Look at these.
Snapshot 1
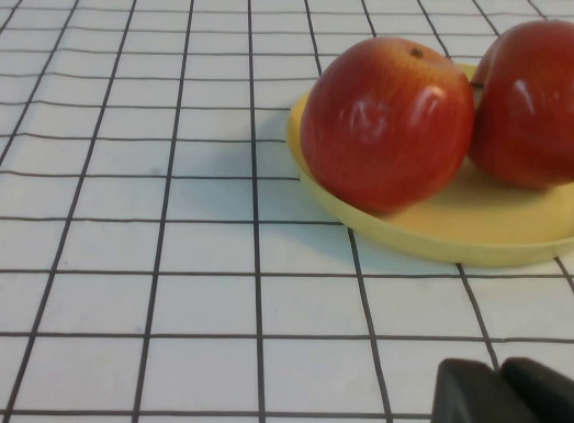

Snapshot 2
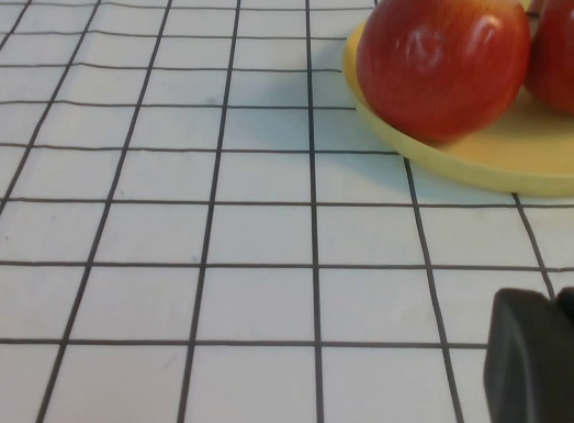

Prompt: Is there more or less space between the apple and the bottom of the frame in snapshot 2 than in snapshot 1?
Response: more

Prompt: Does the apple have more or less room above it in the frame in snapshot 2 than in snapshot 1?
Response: less

